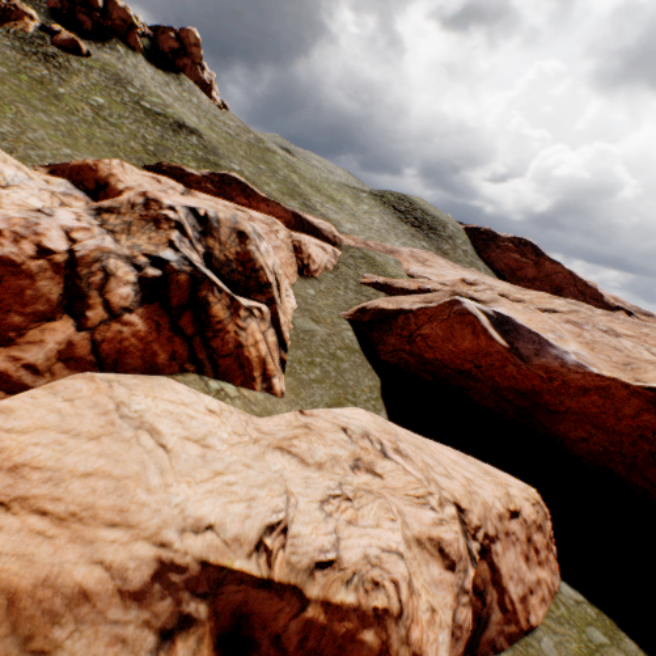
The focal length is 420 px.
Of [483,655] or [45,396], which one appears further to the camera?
[483,655]

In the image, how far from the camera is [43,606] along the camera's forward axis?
7718mm

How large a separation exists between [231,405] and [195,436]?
3.59 m

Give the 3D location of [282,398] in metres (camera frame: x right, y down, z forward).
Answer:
(-2.08, 3.14, 18.94)

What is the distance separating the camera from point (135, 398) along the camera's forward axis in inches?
472

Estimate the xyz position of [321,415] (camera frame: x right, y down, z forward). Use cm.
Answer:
(-25, 308, 1503)

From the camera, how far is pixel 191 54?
6115cm

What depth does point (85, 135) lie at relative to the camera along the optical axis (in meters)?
33.3

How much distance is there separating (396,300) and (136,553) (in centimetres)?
2182

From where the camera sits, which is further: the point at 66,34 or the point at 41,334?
the point at 66,34

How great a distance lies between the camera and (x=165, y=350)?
14603 millimetres

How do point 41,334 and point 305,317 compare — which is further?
point 305,317

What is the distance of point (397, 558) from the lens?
9837 mm

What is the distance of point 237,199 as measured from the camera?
35.2 metres

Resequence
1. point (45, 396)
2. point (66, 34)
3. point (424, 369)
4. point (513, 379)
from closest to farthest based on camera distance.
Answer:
point (45, 396) → point (513, 379) → point (424, 369) → point (66, 34)

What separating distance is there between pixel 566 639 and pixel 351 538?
10.6 meters

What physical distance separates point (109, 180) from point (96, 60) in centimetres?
3516

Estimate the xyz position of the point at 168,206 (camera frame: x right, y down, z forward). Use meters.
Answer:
(-6.60, -5.04, 16.91)

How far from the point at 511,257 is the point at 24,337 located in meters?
66.1

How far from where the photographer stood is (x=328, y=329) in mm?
26225

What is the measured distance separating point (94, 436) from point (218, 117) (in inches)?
2349

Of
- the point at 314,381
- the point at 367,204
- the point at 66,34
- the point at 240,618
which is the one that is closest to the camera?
the point at 240,618

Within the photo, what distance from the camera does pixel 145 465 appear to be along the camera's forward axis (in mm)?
10296
